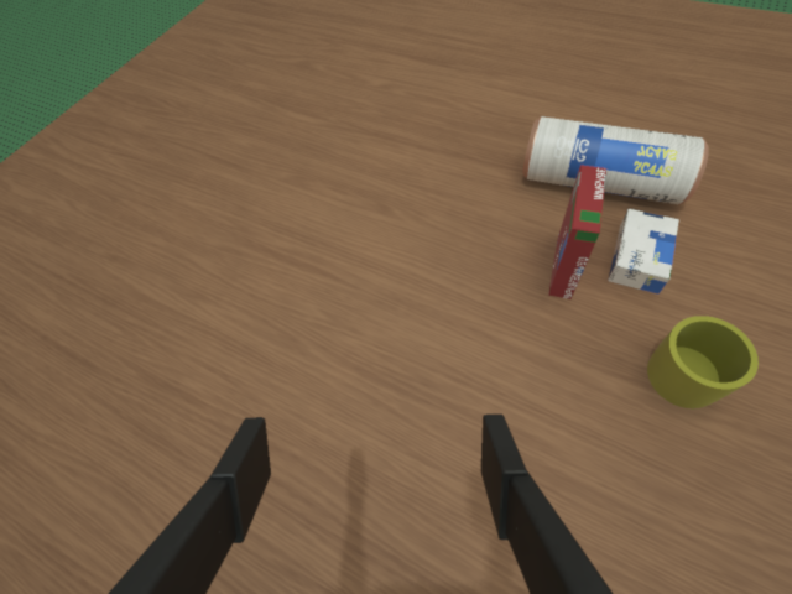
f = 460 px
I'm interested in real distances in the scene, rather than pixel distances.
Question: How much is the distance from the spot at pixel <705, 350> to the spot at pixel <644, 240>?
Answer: 91 millimeters

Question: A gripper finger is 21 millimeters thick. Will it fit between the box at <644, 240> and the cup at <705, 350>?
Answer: Yes

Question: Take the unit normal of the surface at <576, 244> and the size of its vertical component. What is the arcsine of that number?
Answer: 0 degrees

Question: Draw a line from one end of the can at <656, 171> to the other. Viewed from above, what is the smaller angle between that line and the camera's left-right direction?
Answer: 20 degrees

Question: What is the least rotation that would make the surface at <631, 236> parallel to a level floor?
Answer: 0 degrees

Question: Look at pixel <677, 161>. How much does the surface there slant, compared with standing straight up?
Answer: 55 degrees

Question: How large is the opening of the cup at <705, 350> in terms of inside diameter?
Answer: 41 millimeters

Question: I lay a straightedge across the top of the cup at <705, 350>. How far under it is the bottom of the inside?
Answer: 36 millimeters

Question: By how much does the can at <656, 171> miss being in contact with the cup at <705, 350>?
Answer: 120 millimeters

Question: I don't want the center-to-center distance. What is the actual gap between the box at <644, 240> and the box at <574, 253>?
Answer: 25 millimeters

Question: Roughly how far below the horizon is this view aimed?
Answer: 58 degrees

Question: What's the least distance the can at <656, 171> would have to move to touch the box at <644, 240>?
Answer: 20 millimeters

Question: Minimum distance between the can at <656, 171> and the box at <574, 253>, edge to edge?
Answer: 46 millimeters

